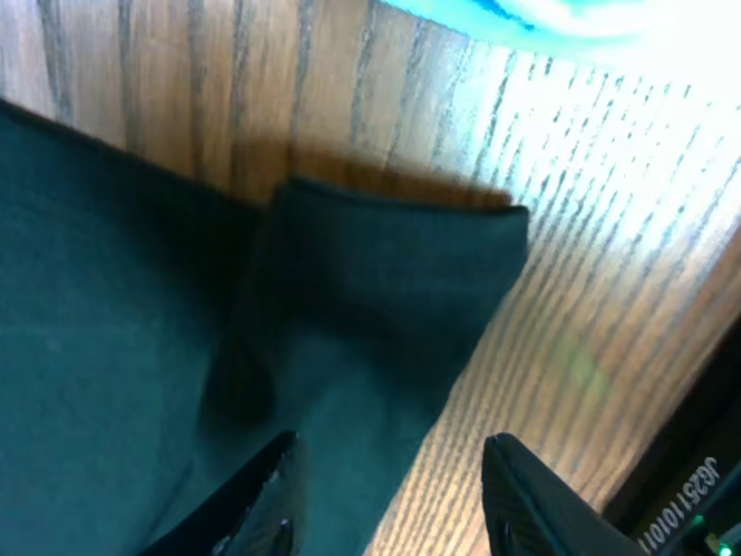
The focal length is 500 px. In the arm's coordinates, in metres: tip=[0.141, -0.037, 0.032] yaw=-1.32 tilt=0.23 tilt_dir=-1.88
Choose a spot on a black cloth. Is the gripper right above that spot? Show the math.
Black cloth: pixel (115, 294)
Going straight down, the gripper lands at: (365, 339)
Offset right in the picture ≈ -0.055 m
Offset up in the picture ≈ 0.017 m
Picture right, in the arm's axes = (cos(yaw), sin(yaw)) = (cos(-1.32), sin(-1.32)) = (0.248, -0.969)
Picture up, in the arm's axes = (-sin(yaw), cos(yaw)) = (0.969, 0.248)
Move = offset right × picture right + offset up × picture up = -0.055 × (0.248, -0.969) + 0.017 × (0.969, 0.248) = (0.003, 0.058) m
Target = tip + move = (0.141, -0.037) + (0.003, 0.058) = (0.144, 0.021) m
Length of the move = √(0.003² + 0.058²) = 0.058 m
Lined up (within 0.02 m)? 0.058 ≥ 0.02, so no
